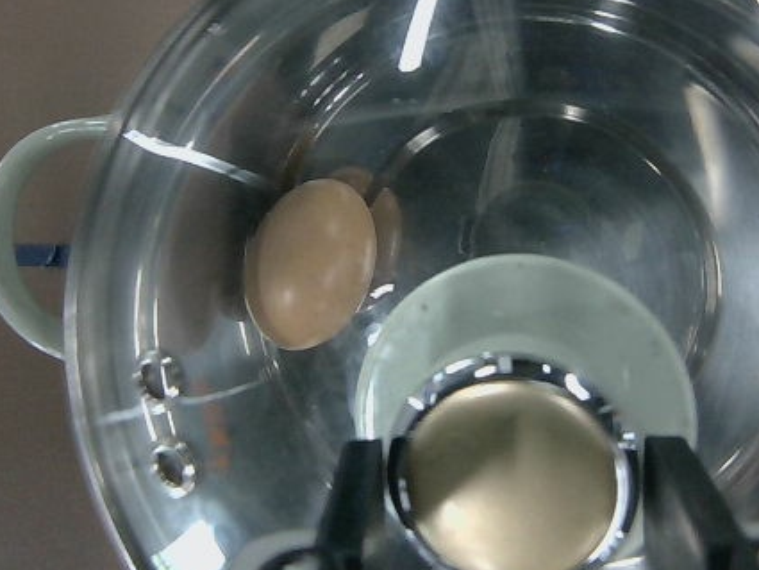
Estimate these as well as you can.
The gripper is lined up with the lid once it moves 4.2 cm right and 8.5 cm up.
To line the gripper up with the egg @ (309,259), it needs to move 5.8 cm left.
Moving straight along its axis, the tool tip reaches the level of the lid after 11.4 cm.
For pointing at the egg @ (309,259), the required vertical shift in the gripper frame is up.
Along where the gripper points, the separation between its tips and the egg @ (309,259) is 11.2 cm.
